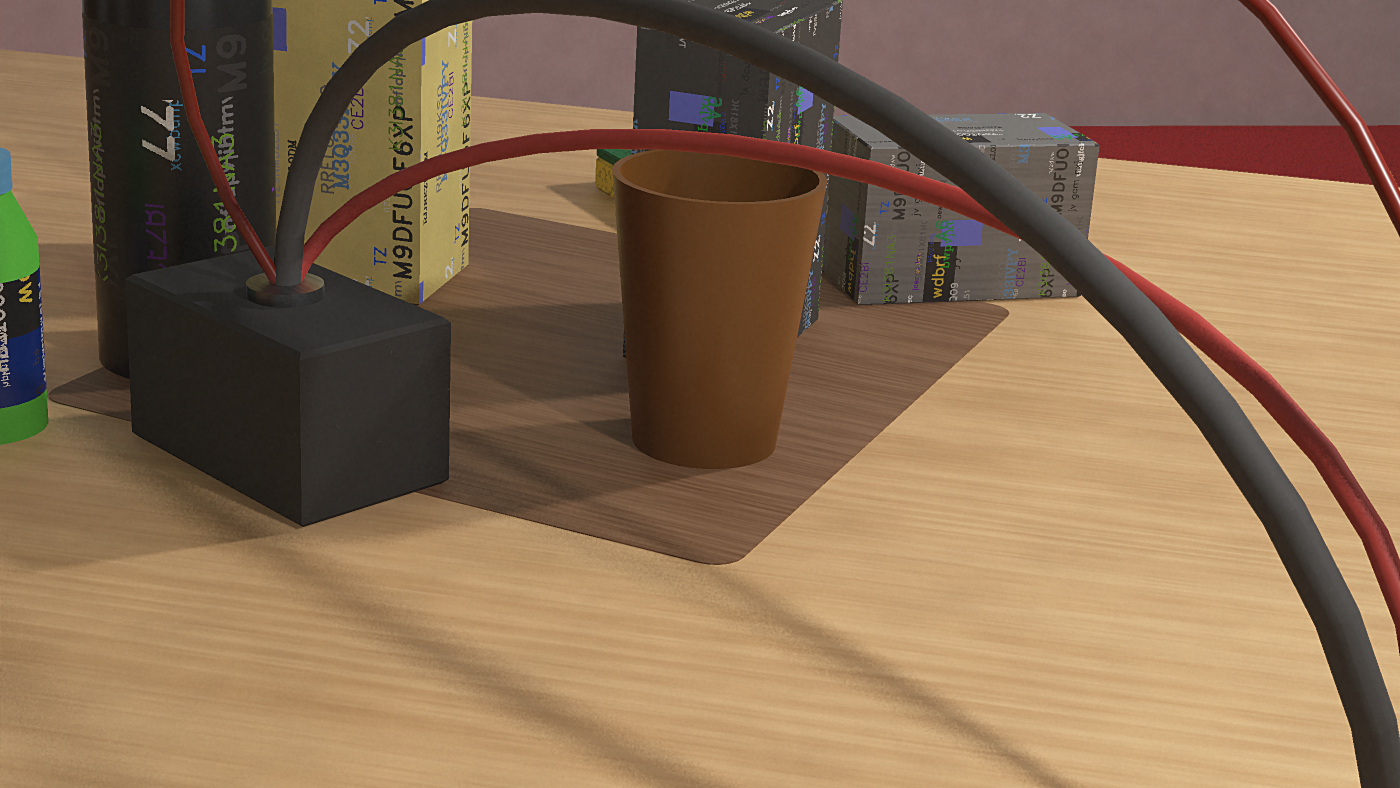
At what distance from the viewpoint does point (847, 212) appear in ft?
3.459

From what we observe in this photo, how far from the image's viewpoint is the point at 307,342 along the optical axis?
2.493 ft

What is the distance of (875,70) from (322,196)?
3.368 meters

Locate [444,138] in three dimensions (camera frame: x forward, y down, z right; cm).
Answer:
(101.3, -12.1, -12.1)

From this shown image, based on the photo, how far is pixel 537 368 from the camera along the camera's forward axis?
3.085ft

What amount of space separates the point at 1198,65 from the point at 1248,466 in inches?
161.84

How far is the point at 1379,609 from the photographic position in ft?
2.493

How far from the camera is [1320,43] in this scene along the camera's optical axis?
4.482 meters

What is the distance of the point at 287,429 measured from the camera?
76.4cm

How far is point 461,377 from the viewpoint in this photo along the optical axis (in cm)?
92.5

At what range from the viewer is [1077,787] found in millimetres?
635

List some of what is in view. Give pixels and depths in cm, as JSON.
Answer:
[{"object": "cup", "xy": [711, 299], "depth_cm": 81.1}]

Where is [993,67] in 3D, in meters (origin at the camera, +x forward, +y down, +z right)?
(4.337, -0.661, 0.594)

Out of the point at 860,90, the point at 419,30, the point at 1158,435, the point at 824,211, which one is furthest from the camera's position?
the point at 824,211

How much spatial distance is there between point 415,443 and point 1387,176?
39.8 cm

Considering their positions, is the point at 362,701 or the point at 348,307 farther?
the point at 348,307

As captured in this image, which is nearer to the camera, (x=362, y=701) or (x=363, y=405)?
(x=362, y=701)

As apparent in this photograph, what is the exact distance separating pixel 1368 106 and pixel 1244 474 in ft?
14.171
